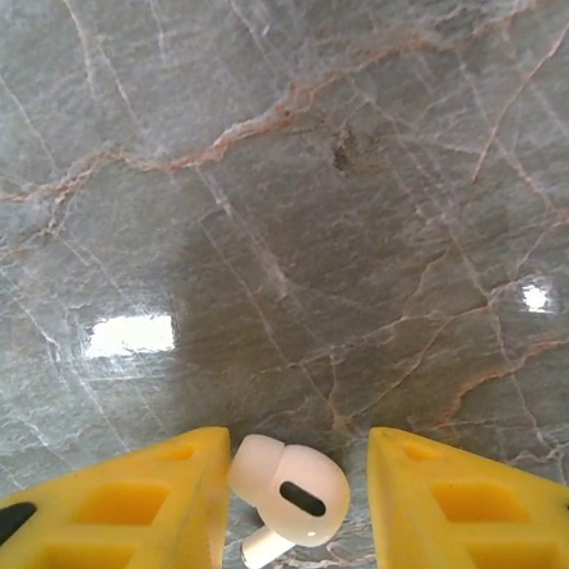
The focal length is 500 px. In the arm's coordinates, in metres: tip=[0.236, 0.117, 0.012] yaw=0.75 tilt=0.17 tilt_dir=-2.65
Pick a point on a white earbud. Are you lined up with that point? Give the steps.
White earbud: pixel (288, 495)
Where the gripper would land: (300, 448)
Gap right in the image ≈ -0.001 m
Gap up in the image ≈ -0.004 m
Image right, in the arm's axes = (cos(yaw), sin(yaw)) = (cos(0.75), sin(0.75)) = (0.732, 0.682)
Image up, in the arm's axes = (-sin(yaw), cos(yaw)) = (-0.682, 0.732)
Move = gap right * image right + gap up * image up = -0.001 * (0.732, 0.682) + (-0.004) * (-0.682, 0.732) = (0.002, -0.004) m
Goal = tip + move = (0.236, 0.117) + (0.002, -0.004) = (0.238, 0.113) m
Distance to move = sqrt(0.002^2 + (-0.004)^2) = 0.004 m
Lined up (within 0.02 m)? 0.004 < 0.02, so yes
